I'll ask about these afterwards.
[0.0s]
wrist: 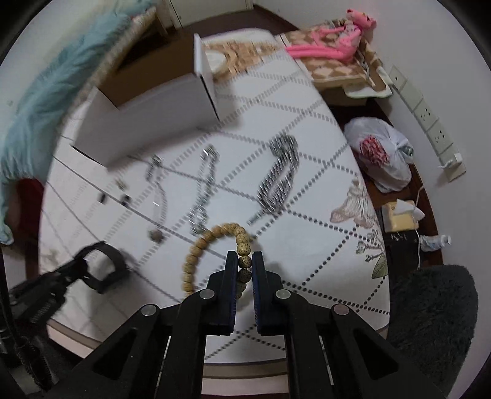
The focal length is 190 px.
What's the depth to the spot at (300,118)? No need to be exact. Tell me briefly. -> About 0.18 m.
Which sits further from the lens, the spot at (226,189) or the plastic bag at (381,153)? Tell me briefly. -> The plastic bag at (381,153), by depth.
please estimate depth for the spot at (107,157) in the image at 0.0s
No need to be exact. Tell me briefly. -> Somewhere near 0.20 m.
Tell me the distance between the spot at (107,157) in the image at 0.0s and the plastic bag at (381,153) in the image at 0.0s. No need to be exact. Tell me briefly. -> Approximately 0.64 m.
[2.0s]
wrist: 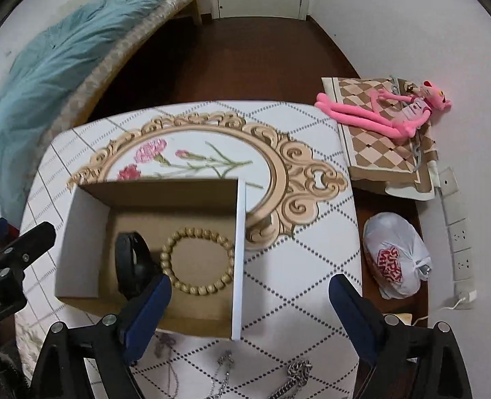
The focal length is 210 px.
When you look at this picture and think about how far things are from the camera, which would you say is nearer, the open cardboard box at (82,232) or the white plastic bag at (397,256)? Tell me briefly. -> The open cardboard box, it seems.
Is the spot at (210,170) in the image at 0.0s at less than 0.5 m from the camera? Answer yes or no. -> Yes
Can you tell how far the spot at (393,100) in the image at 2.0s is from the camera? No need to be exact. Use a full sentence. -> The camera is 0.57 m from the spot at (393,100) in the image at 2.0s.
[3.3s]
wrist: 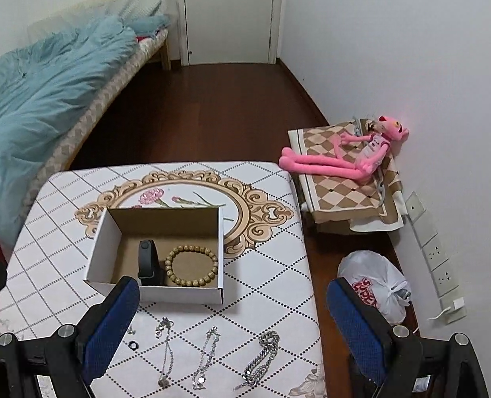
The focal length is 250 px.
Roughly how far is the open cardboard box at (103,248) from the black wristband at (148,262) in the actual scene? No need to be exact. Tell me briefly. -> It comes to 0.08 m.
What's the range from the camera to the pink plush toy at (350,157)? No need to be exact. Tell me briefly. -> 0.90 m, roughly.
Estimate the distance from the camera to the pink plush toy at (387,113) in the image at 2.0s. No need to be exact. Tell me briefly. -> Approximately 0.60 m.
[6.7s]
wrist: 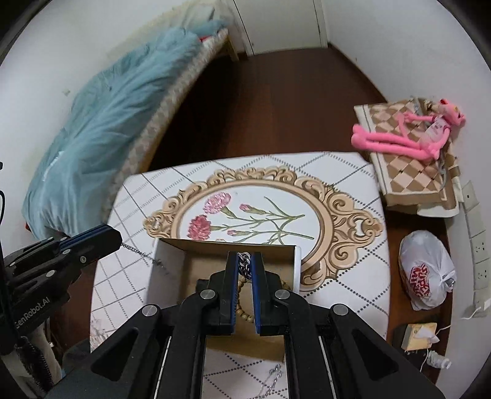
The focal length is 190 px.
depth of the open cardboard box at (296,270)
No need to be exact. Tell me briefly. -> Somewhere near 0.17 m.
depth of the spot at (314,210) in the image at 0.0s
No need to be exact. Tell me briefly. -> That's 0.16 m.
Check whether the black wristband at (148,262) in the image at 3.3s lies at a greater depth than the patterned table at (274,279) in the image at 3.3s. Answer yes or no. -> No
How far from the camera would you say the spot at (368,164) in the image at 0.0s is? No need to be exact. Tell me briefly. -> Estimated at 0.50 m.
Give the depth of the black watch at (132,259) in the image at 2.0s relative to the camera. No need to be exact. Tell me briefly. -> I'd estimate 0.16 m.
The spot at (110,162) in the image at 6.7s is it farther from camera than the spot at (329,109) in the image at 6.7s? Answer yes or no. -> No
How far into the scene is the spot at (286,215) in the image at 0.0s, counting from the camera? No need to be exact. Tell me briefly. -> Roughly 0.16 m.
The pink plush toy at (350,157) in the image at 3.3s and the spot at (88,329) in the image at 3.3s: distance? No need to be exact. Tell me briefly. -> The distance is about 0.99 m.
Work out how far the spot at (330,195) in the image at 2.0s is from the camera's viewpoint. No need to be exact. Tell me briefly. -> 0.23 m, roughly.
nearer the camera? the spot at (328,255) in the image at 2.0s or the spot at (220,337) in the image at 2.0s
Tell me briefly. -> The spot at (220,337) in the image at 2.0s.
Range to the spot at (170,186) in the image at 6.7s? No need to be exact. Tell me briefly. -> About 0.37 m.
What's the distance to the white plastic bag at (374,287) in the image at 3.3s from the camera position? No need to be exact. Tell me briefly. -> Approximately 0.60 m.
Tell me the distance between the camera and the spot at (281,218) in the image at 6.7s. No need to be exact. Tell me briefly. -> About 0.27 m.
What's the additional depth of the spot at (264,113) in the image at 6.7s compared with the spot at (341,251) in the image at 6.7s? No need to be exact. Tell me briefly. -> Roughly 0.84 m farther from the camera.
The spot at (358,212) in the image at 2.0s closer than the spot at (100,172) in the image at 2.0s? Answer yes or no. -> No
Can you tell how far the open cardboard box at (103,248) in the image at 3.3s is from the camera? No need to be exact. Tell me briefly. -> Approximately 0.31 m.
